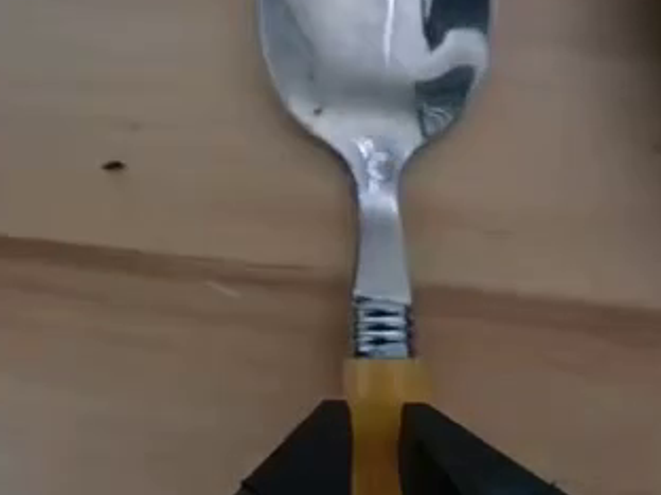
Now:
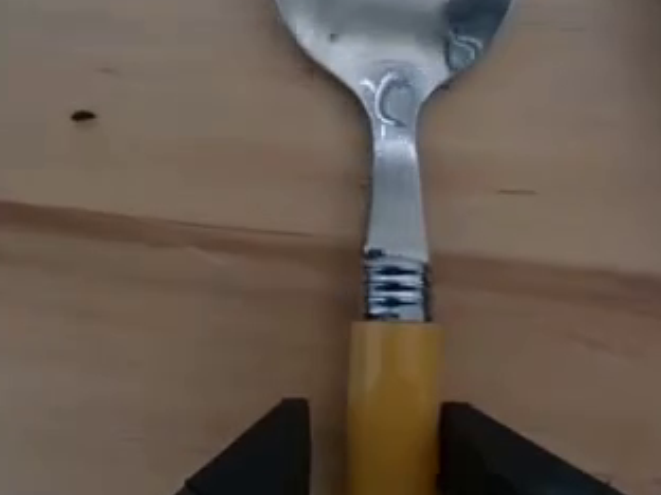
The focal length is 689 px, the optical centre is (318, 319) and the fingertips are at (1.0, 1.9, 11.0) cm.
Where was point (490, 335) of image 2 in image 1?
[475, 358]
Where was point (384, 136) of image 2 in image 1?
[369, 193]
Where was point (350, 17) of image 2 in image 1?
[335, 96]
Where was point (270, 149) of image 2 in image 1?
[272, 197]
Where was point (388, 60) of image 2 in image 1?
[369, 129]
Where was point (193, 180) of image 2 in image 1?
[208, 222]
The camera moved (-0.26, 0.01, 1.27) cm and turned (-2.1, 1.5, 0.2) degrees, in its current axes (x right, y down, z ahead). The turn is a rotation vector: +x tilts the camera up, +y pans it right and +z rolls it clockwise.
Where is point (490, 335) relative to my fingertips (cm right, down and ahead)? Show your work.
Match in image 1: (475, 358)
Lens distortion: small
Corrected for the turn = (475, 358) rotated by (2.1, -1.5, -0.2) degrees = (456, 332)
Disparity in x = 456 - 490 = -34 px
Pixels from centre = 456 - 318 = 138 px
Depth = (focal length · move right - pixels from centre · move ahead) / disparity = (689 · (-0.26) - 138 · 1.27) / (-34) = (-179.14 - 175.26) / (-34) = -354.4 / (-34) = 10.4 cm
Right of the camera = (x - centre x) · depth / focal length = (490 - 318) · 10.4 / 689 = 2.6 cm
Down from the camera = (y - centre y) · depth / focal length = (335 - 319) · 10.4 / 689 = 0.2 cm
From the fingertips = (right, down, depth) - fingertips = (2.6, 0.2, 10.4) - (1.0, 1.9, 11.0) = (1.6, -1.7, -0.6) cm
Between the fingers? maybe
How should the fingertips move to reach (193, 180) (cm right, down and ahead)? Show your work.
Match in image 1: (208, 222)
Lens distortion: small
Corrected for the turn = (208, 222) rotated by (2.1, -1.5, -0.2) degrees = (188, 196)
Disparity in y = 196 - 180 = 16 px
Pixels from centre = 196 - 319 = -123 px
Depth = (focal length · move down - pixels from centre · move ahead) / disparity = (689 · 0.01 - (-123) · 1.27) / 16 = (6.89 - (-156.21)) / 16 = 163.1 / 16 = 10.2 cm
Right of the camera = (x - centre x) · depth / focal length = (193 - 318) · 10.2 / 689 = -1.9 cm
Down from the camera = (y - centre y) · depth / focal length = (180 - 319) · 10.2 / 689 = -2.1 cm
From the fingertips = (right, down, depth) - fingertips = (-1.9, -2.1, 10.2) - (1.0, 1.9, 11.0) = (-2.9, -4.0, -0.8) cm
Between the fingers? no
